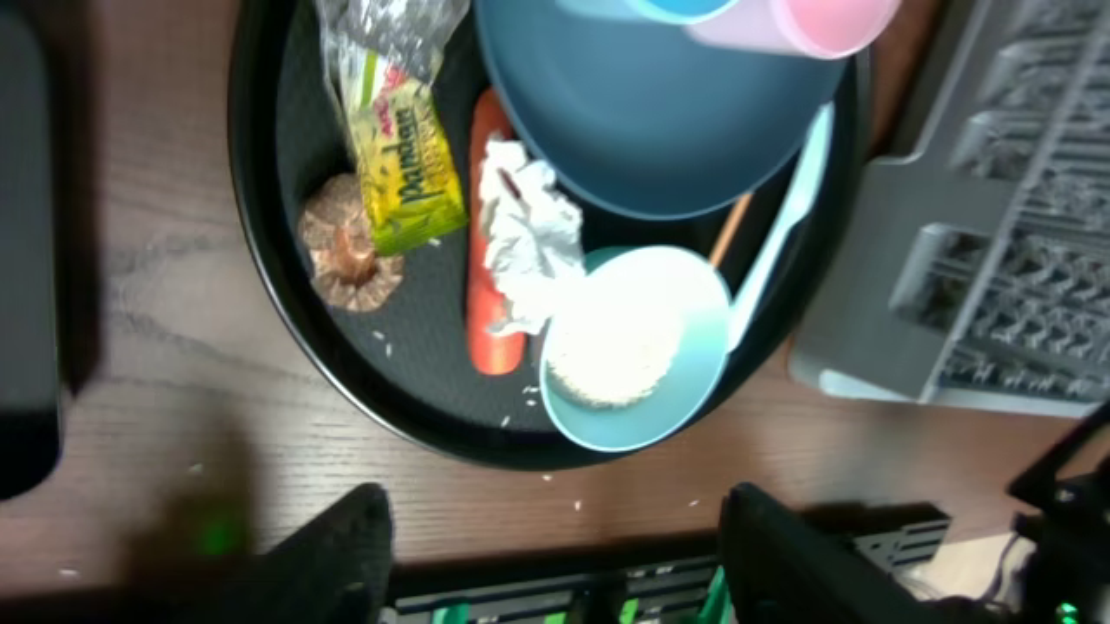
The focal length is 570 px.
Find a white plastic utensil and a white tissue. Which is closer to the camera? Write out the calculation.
White plastic utensil: at (800, 200), depth ≈ 36.8 cm
White tissue: at (529, 224), depth ≈ 25.0 cm
Comparison: 25.0 < 36.8
Answer: white tissue
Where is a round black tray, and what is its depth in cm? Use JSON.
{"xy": [418, 389], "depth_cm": 30.7}
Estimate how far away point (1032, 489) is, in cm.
33.1
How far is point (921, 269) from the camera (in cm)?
35.9
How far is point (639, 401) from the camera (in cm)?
35.1
